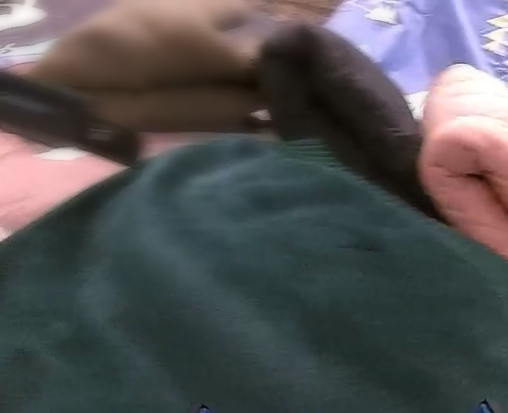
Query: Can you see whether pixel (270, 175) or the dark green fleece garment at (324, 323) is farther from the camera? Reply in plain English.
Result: Farther: pixel (270, 175)
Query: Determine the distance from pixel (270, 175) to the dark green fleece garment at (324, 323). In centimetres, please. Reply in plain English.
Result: Close to 10.5 cm.
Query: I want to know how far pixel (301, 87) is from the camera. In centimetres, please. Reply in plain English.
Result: Pixel (301, 87) sits about 37.9 cm away.
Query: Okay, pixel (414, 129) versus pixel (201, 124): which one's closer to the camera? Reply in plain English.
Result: It looks like pixel (414, 129) is nearer.
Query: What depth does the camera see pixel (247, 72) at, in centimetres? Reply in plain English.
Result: It's about 40.3 cm away.
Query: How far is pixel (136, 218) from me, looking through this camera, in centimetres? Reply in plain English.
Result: The camera is 22.3 cm from pixel (136, 218).
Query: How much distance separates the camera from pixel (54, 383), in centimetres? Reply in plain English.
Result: Approximately 15.7 cm.
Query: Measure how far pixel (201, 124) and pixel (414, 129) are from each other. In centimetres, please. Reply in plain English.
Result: That's roughly 20.7 cm.
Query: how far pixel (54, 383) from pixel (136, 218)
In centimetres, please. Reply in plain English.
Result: Around 9.4 cm, point to point.
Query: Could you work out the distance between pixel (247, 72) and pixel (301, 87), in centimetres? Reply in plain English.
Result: Straight line: 5.8 cm.
